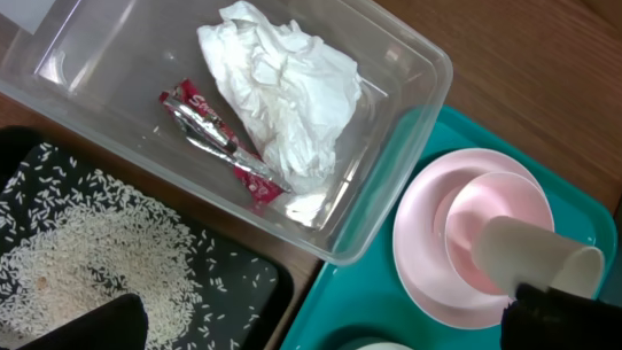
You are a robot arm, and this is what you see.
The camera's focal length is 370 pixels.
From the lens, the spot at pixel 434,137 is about 39.1cm away.
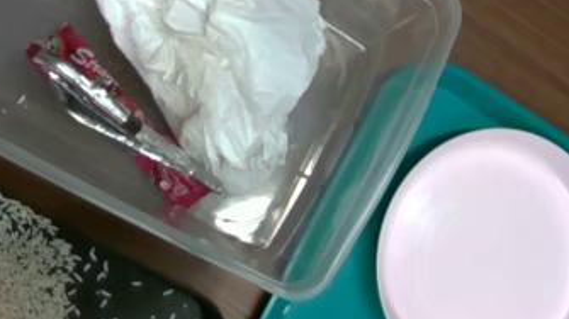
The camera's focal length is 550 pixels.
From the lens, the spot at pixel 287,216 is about 37.4cm away.
